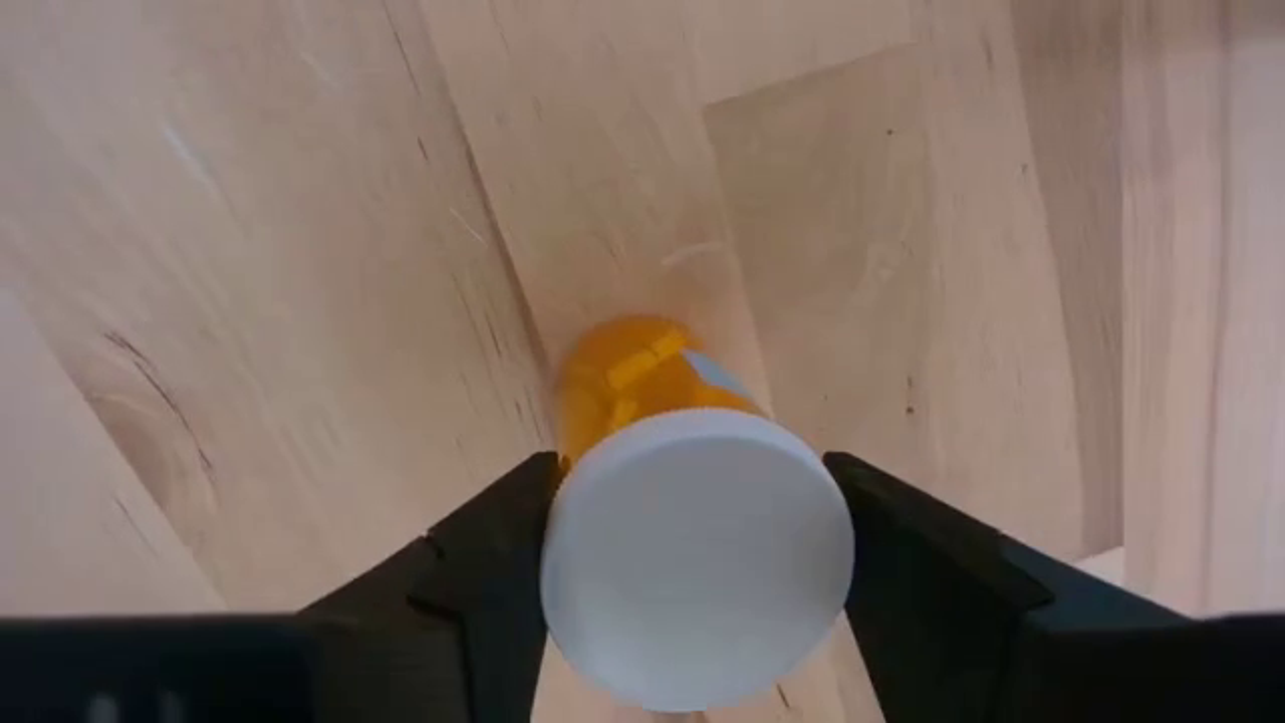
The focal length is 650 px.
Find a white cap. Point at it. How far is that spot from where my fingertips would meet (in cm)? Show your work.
Where the fingertips would meet: pixel (702, 479), depth ≈ 10.9 cm
White cap: pixel (697, 571), depth ≈ 8.6 cm
Forward = object depth − fingertip depth = 8.6 − 10.9 = -2.3 cm
Right of the fingertips ≈ -0.3 cm
Down from the fingertips ≈ 0.8 cm
Total distance = √(forward² + right² + down²) = √((-2.3)² + (-0.3)² + 0.8²) = 2.5 cm
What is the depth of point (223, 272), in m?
0.129
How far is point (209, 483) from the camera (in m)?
0.143
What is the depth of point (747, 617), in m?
0.089
